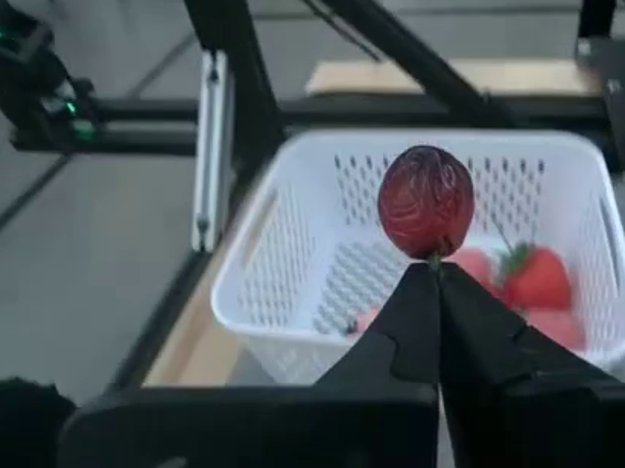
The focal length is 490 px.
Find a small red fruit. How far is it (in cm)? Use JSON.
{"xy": [425, 199], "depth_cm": 11.2}
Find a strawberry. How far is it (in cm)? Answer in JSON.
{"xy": [532, 269], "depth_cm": 28.8}
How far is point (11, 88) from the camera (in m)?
0.45
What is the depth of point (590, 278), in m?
0.26
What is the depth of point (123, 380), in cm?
30.0
